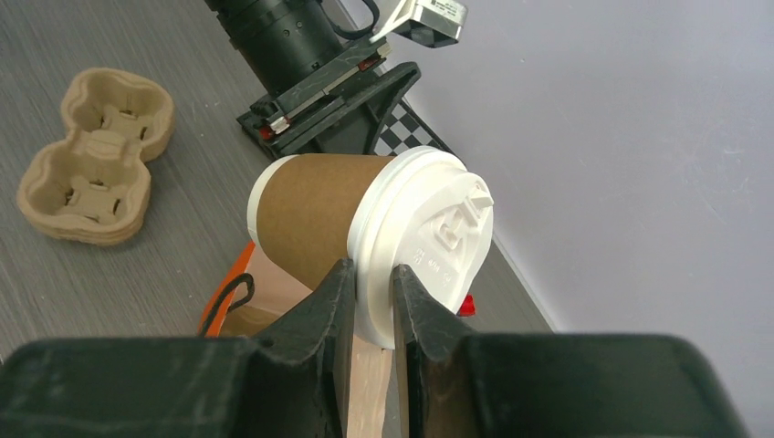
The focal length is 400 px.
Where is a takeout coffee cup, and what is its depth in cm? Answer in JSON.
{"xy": [388, 212], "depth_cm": 14.2}
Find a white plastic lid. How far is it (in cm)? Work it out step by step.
Pixel: (420, 227)
Edges: (367, 340), (458, 159)
Span in pixels = sqrt((458 - 367)^2 + (340 - 159)^2) = 203 px
Actual span ≈ 8.1 cm
Depth = focal length * actual span / span in pixels = 400 * 8.1 / 203 = 16.0 cm
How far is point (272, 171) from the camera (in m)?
0.203
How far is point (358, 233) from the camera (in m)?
0.142
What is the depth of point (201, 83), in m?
0.612
